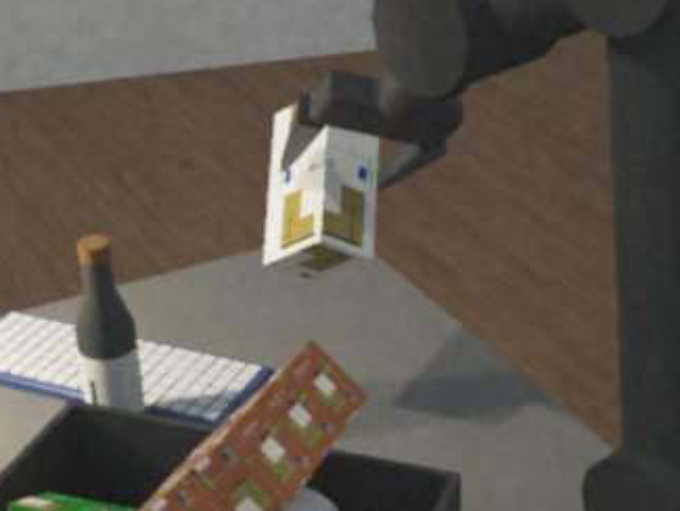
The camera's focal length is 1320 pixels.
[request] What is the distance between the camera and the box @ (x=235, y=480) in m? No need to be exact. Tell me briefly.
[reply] Roughly 0.9 meters from the viewpoint.
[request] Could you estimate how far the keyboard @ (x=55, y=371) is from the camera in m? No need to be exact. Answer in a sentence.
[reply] It's 1.5 meters away.
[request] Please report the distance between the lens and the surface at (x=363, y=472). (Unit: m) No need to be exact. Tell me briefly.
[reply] Approximately 1.1 meters.
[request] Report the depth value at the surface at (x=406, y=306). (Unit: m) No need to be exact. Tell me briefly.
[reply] About 1.6 meters.
